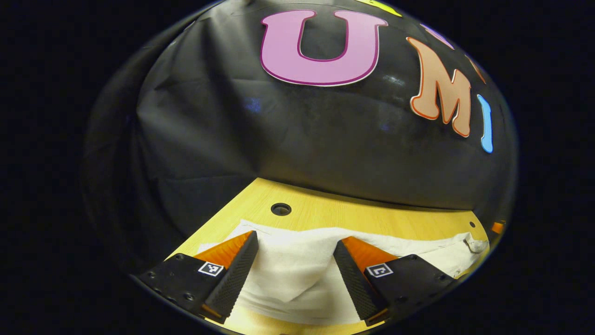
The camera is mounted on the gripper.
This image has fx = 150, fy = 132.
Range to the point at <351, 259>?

That's 9.1 cm.

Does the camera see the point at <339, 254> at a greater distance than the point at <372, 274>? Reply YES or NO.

YES

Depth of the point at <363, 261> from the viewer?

8.3 cm.

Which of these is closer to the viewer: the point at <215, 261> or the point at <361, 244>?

Should be the point at <215, 261>.

